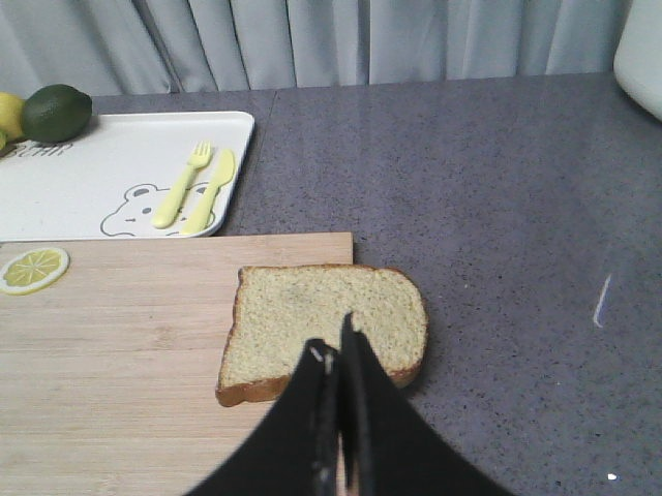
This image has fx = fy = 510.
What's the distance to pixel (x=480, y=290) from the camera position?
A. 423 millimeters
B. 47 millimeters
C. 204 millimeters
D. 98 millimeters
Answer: A.
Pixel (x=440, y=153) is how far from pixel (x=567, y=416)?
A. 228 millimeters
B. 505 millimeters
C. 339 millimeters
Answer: C.
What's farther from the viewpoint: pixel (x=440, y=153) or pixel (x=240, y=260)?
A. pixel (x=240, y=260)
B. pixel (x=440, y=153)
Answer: B.
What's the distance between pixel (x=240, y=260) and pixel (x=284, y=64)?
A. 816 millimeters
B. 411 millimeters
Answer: B.
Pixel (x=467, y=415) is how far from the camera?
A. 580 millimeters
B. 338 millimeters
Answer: B.
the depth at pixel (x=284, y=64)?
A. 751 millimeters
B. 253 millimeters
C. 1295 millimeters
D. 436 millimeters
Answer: A.
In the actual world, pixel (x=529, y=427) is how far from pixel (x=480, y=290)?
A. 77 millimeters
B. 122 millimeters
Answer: B.
